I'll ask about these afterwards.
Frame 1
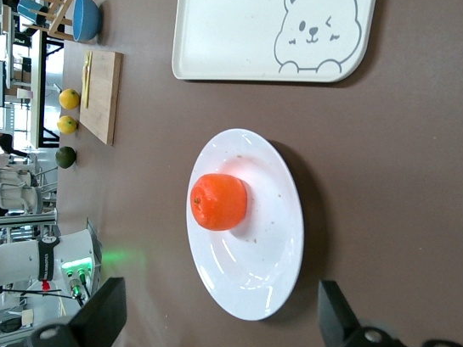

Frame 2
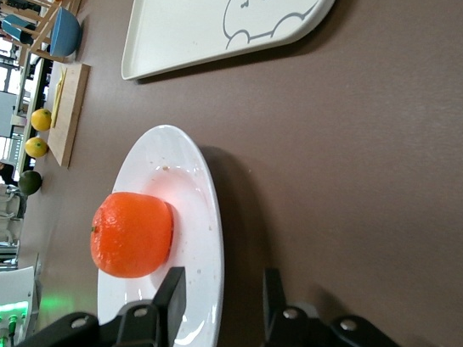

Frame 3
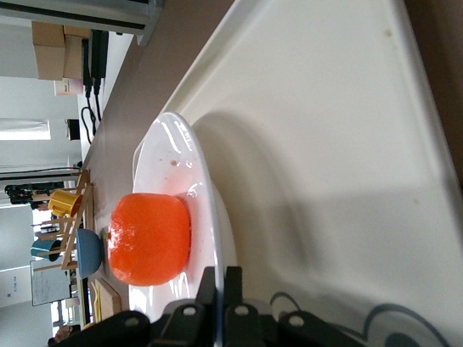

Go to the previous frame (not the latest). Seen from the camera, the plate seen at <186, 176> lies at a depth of 10.5in.
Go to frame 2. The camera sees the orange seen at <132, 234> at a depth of 10.5in.
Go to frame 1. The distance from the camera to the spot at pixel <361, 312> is 11.7in.
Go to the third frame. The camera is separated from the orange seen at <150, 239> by 8.7in.
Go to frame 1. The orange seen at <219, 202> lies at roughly 15.6in from the camera.
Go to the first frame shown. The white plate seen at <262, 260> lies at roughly 15.7in from the camera.
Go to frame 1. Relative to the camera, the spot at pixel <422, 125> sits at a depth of 9.9in.
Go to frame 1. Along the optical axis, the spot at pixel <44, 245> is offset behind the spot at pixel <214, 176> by 21.4in.
